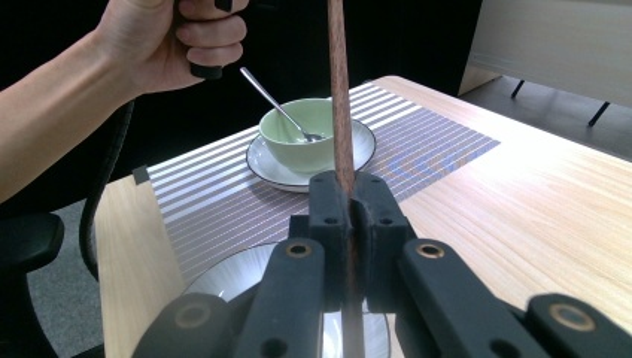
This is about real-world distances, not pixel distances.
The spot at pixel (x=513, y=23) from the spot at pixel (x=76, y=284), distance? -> roughly 211.3 cm
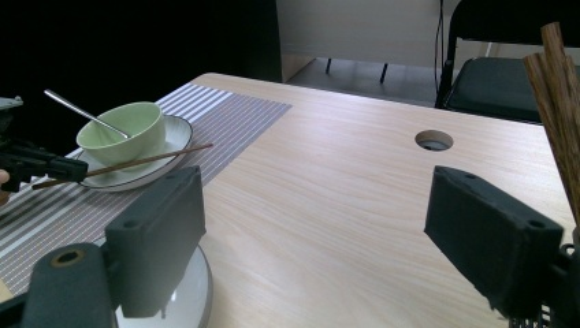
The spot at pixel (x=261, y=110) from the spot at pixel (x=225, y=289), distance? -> roughly 34.1 cm
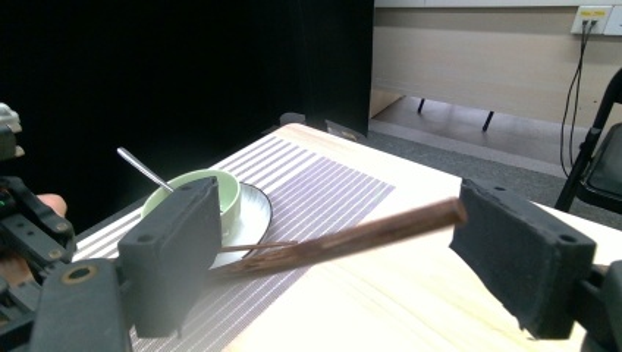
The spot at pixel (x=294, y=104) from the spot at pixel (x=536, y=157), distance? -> roughly 126.6 cm
